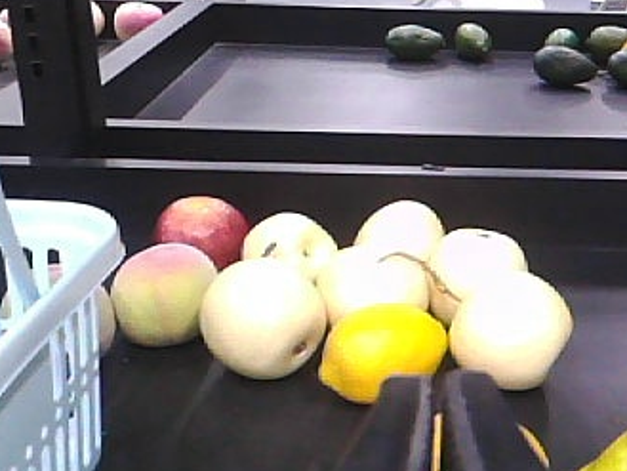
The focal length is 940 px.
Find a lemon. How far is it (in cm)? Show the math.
Pixel: (391, 338)
Edges: (321, 377), (438, 320)
Size in the image = √((438 − 321)² + (377 − 320)²) = 130 px
True size ≈ 8.6 cm
Distance from the camera = focal length × true size ÷ size in the image = 940 × 8.6 ÷ 130 = 62.2 cm
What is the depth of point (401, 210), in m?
0.763
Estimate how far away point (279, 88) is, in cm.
134.0
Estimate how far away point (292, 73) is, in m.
1.424
